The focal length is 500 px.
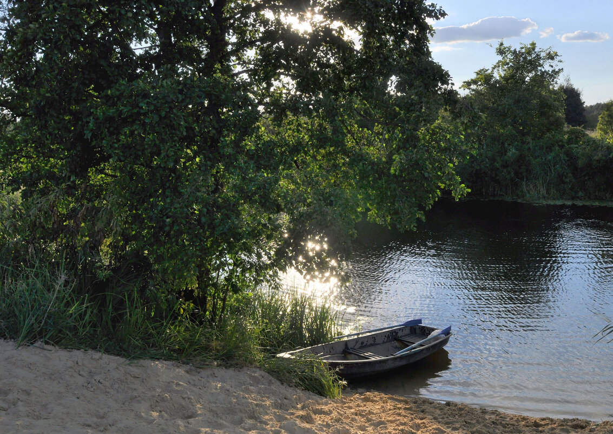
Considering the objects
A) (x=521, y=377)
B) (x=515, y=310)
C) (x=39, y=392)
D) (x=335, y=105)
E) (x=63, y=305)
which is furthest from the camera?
(x=515, y=310)

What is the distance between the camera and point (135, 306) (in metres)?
7.96

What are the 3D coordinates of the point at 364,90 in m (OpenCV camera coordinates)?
(1.20, -2.60, 10.35)

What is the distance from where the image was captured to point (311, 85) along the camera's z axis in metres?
10.2

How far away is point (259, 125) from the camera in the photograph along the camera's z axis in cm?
912

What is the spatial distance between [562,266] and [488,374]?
1312 cm

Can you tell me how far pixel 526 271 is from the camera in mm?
22891

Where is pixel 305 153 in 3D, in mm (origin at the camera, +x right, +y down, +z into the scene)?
(-21, -1241, 9852)

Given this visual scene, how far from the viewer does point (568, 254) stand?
84.0 feet

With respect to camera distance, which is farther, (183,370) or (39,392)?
(183,370)

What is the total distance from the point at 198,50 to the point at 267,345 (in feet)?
21.0

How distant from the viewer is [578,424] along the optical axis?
869 centimetres

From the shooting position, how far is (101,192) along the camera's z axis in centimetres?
876

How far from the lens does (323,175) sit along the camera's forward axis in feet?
34.7

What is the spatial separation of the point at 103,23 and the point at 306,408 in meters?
7.17

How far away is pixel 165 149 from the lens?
784cm

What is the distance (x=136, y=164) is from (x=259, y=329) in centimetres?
412

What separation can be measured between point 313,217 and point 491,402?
626 centimetres

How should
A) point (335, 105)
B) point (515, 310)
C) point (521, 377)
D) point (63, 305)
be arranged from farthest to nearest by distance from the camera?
point (515, 310) > point (521, 377) > point (335, 105) > point (63, 305)

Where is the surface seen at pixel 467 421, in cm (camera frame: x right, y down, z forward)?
(271, 344, 848)

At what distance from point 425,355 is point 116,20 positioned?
10.2 metres

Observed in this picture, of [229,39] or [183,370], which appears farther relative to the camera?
[229,39]

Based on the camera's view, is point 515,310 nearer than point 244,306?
No
